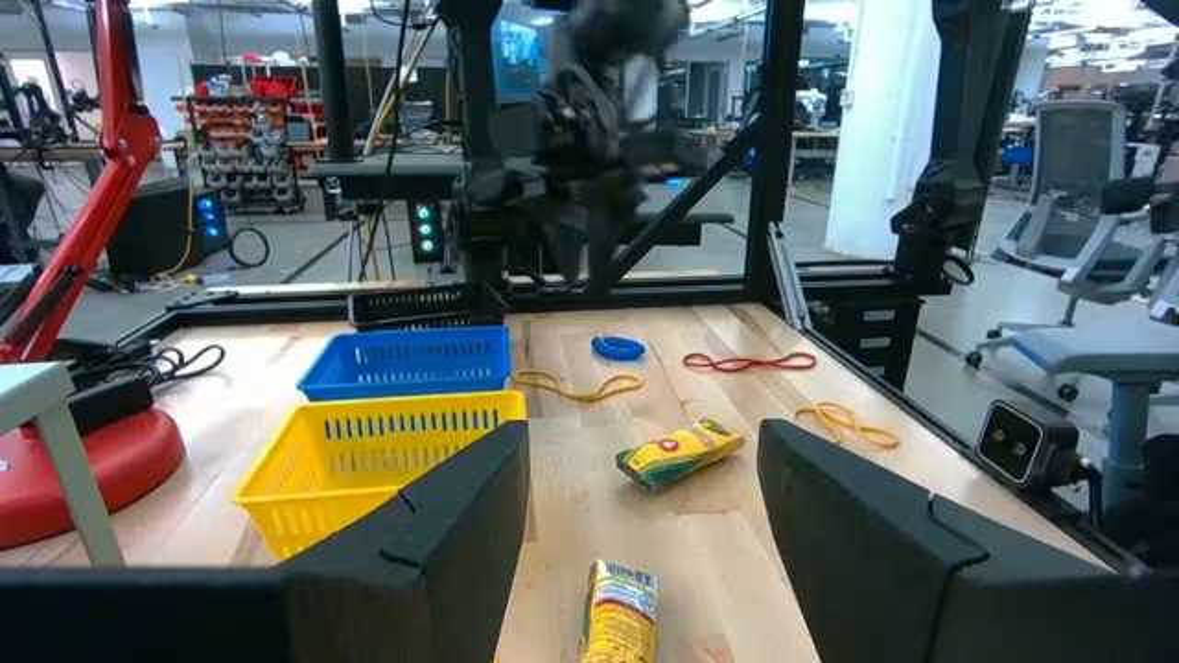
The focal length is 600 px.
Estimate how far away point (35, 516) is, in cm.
35.0
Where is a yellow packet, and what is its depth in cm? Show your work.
Pixel: (623, 588)
Edge pixels: (586, 611), (654, 615)
Apparent span = sqrt((654 - 586)**2 + (615 - 611)**2) = 68 px
Actual span ~ 3.2 cm
Distance = focal length * actual span / apparent span = 600 * 3.2 / 68 = 28.2 cm
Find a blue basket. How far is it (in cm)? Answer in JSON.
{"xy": [374, 365], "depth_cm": 53.2}
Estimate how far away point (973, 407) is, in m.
2.248
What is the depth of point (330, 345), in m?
0.499
